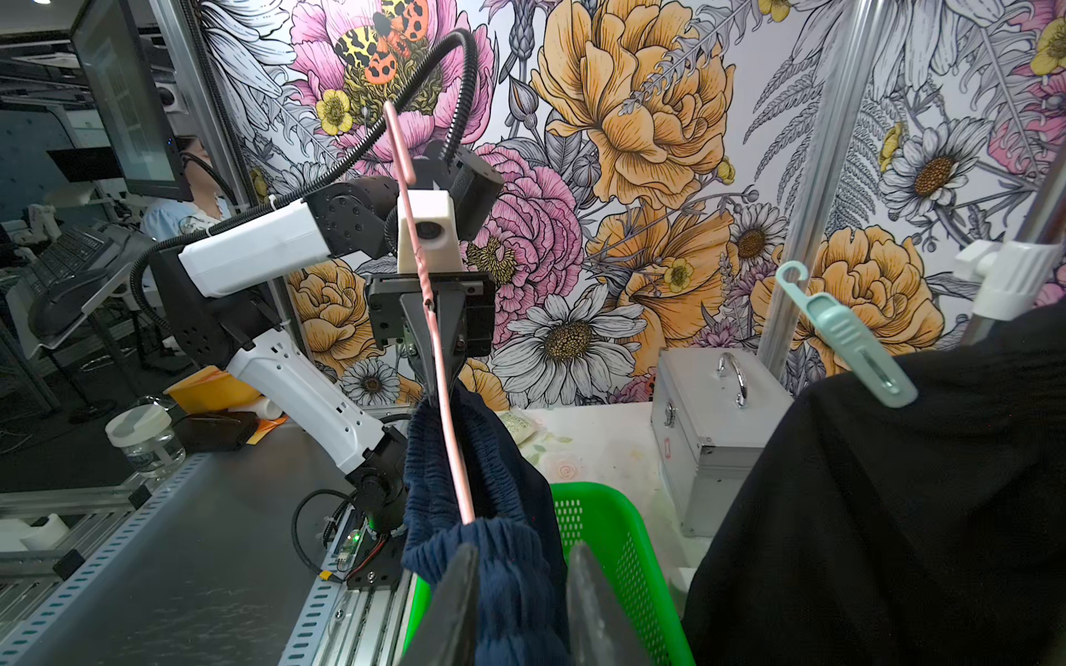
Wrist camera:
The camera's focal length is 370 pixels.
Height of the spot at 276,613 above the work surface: 0.00 metres
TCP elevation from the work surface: 0.40 metres
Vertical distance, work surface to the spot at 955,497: 0.34 metres
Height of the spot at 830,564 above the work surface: 0.28 metres
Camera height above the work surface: 0.49 metres
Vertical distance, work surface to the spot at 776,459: 0.33 metres
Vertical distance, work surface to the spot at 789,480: 0.32 metres
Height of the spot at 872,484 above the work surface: 0.34 metres
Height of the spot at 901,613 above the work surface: 0.26 metres
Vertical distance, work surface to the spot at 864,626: 0.24 metres
